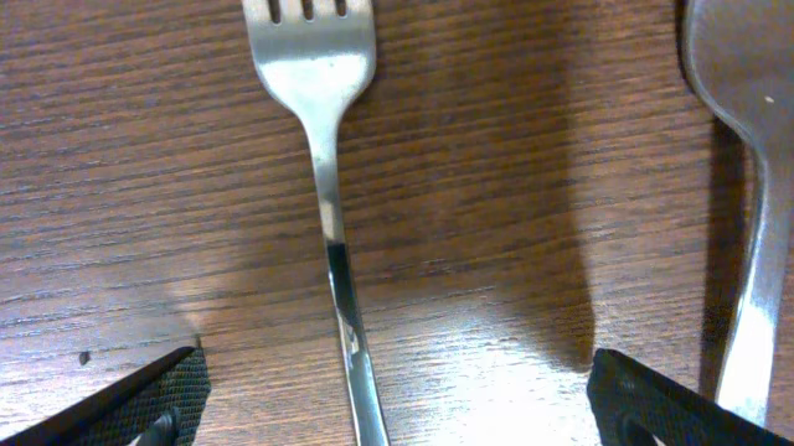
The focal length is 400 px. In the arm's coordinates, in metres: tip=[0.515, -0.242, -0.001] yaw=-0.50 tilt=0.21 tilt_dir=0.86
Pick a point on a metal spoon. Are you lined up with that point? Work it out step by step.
Metal spoon: at (737, 30)
Where the gripper would land: (391, 358)
Gap right in the image ≈ 0.069 m
Gap up in the image ≈ 0.075 m
Image right, in the arm's axes = (cos(yaw), sin(yaw)) = (cos(-0.50), sin(-0.50)) = (0.878, -0.479)
Image up, in the arm's axes = (-sin(yaw), cos(yaw)) = (0.479, 0.878)
Move = gap right × image right + gap up × image up = 0.069 × (0.878, -0.479) + 0.075 × (0.479, 0.878) = (0.097, 0.033) m
Goal = tip + move = (0.515, -0.242) + (0.097, 0.033) = (0.612, -0.209) m
Distance to move = √(0.097² + 0.033²) = 0.102 m
Lined up (within 0.02 m)? 0.102 ≥ 0.02, so no
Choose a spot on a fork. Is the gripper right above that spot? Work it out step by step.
Fork: at (313, 43)
Where the gripper would land: (391, 358)
Gap right in the image ≈ -0.016 m
Gap up in the image ≈ 0.072 m
Image right, in the arm's axes = (cos(yaw), sin(yaw)) = (cos(-0.50), sin(-0.50)) = (0.878, -0.479)
Image up, in the arm's axes = (-sin(yaw), cos(yaw)) = (0.479, 0.878)
Move = gap right × image right + gap up × image up = -0.016 × (0.878, -0.479) + 0.072 × (0.479, 0.878) = (0.020, 0.071) m
Goal = tip + move = (0.515, -0.242) + (0.020, 0.071) = (0.535, -0.171) m
Distance to move = √(0.020² + 0.071²) = 0.074 m
Lined up (within 0.02 m)? 0.074 ≥ 0.02, so no
